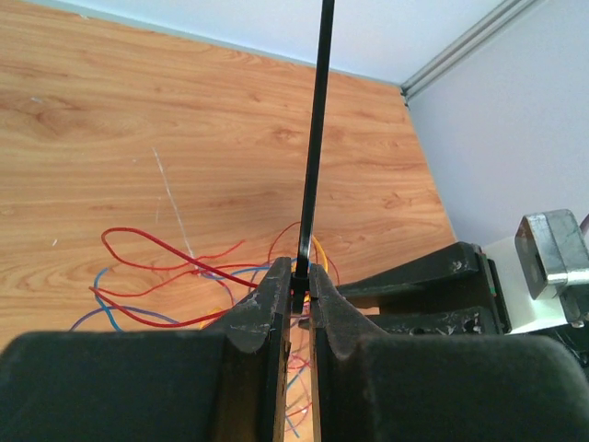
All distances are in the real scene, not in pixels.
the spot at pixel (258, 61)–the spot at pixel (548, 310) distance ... 21.5 inches.
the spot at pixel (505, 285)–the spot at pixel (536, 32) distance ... 25.8 inches.
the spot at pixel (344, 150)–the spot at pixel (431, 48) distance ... 13.4 inches.
